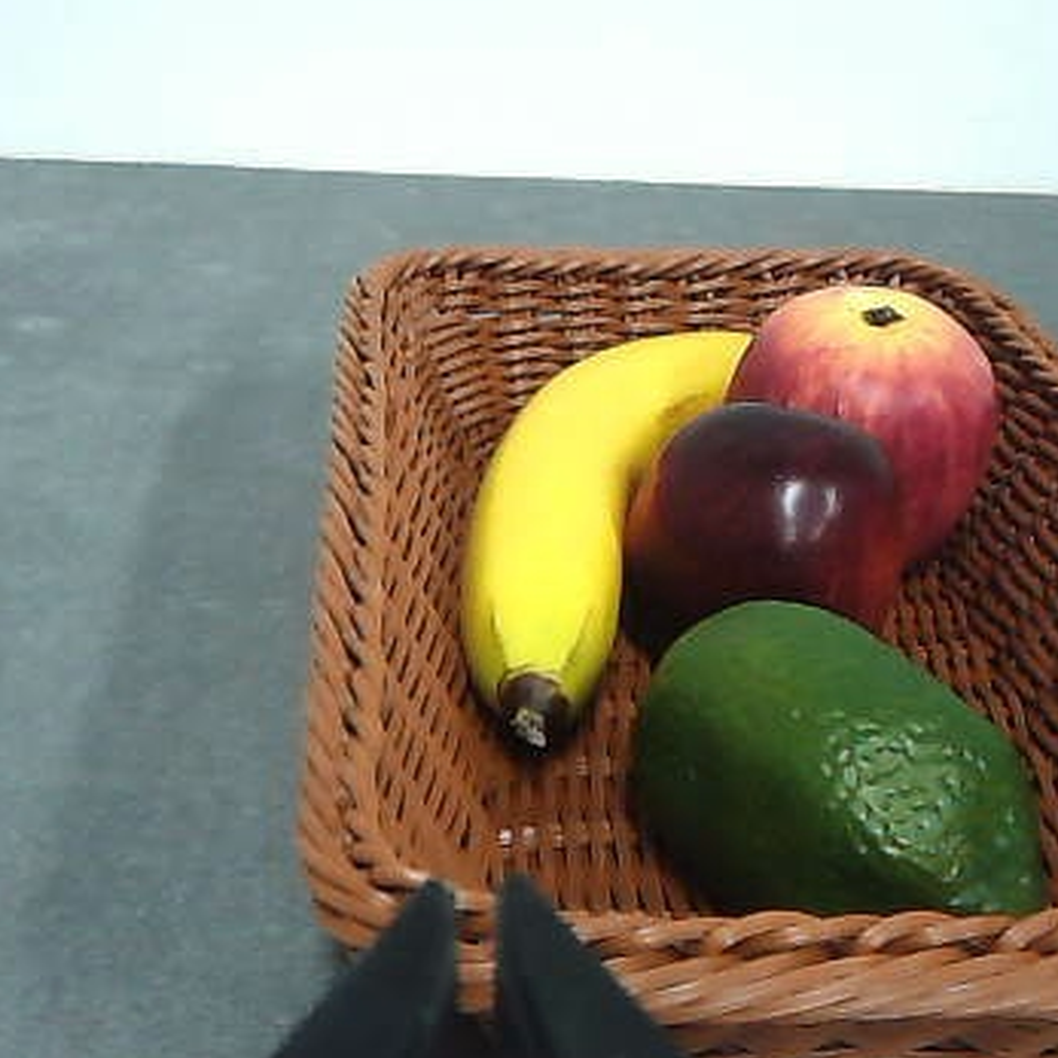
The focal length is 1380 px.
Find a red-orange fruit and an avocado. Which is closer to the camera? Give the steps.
Red-orange fruit: pixel (879, 382), depth ≈ 33.3 cm
Avocado: pixel (836, 763), depth ≈ 23.8 cm
Depths: 23.8 < 33.3
Closer to the camera: avocado
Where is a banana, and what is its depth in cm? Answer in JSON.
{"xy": [568, 507], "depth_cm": 31.8}
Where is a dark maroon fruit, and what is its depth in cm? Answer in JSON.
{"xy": [766, 501], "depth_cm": 29.9}
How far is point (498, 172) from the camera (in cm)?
69.1
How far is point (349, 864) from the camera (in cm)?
20.2
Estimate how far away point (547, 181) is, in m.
0.694
